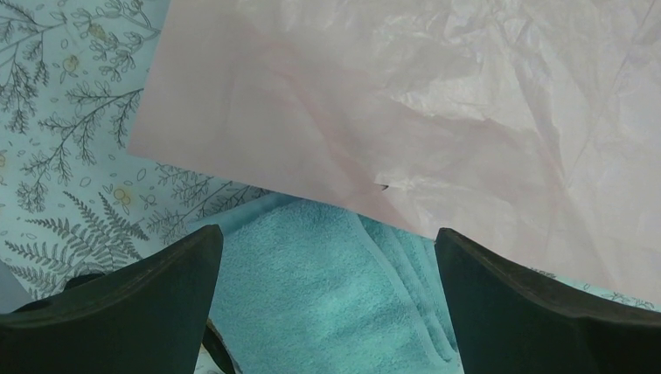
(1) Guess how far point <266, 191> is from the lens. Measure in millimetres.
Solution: 266mm from the camera.
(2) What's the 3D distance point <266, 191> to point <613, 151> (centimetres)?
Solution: Just about 22.9cm.
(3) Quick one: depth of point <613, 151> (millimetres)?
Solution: Estimated at 234mm.
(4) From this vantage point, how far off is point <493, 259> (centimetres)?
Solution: About 10.7cm.
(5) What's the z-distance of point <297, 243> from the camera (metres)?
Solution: Point <297, 243> sits about 0.239m away.
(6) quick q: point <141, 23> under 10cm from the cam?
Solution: No.
